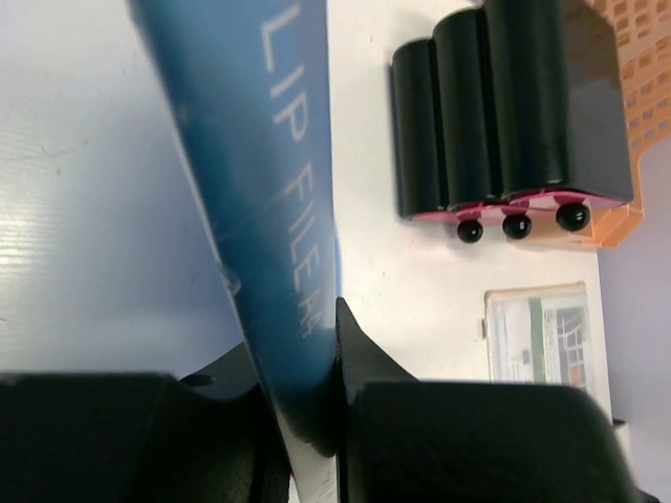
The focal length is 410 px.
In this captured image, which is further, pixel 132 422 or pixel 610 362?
pixel 610 362

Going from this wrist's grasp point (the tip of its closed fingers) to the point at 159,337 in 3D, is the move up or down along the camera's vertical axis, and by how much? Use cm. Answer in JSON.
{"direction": "down", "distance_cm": 4.4}

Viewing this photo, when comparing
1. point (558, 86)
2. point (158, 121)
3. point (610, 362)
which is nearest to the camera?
point (158, 121)

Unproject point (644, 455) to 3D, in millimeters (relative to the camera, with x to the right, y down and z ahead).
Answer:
(599, 389, 785)

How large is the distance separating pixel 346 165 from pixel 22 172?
27.3cm

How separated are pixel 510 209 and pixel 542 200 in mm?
42

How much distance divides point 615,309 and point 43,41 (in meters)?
0.97

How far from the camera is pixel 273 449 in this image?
8.4cm

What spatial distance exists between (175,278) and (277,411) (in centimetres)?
25.1

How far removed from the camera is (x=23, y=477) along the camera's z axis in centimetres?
2.9

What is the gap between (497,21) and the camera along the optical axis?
1.197 feet

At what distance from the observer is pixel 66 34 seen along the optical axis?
10.99 inches

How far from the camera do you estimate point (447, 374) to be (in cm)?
49.4

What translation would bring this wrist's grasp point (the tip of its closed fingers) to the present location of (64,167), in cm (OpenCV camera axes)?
(-17.4, -7.6, 12.1)

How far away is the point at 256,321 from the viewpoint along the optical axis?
0.06 metres

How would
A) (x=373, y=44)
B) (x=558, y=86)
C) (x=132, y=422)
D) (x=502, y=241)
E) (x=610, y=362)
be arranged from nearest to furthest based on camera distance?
1. (x=132, y=422)
2. (x=558, y=86)
3. (x=373, y=44)
4. (x=502, y=241)
5. (x=610, y=362)

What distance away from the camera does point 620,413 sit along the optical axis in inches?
31.91

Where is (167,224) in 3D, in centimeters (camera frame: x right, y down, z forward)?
(-12.6, -2.2, 30.9)

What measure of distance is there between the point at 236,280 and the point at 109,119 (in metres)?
0.29

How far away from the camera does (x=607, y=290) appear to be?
0.83 meters

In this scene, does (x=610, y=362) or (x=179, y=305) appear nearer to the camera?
(x=179, y=305)

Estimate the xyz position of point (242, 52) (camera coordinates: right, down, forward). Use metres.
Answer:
(-0.010, -0.021, 0.043)

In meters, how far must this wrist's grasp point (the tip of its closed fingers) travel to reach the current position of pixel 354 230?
0.28

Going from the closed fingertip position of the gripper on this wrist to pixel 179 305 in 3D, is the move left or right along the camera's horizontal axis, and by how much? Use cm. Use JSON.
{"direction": "left", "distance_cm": 11.0}

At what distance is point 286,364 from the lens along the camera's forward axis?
72 mm

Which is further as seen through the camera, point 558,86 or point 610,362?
point 610,362

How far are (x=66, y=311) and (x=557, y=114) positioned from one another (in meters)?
0.40
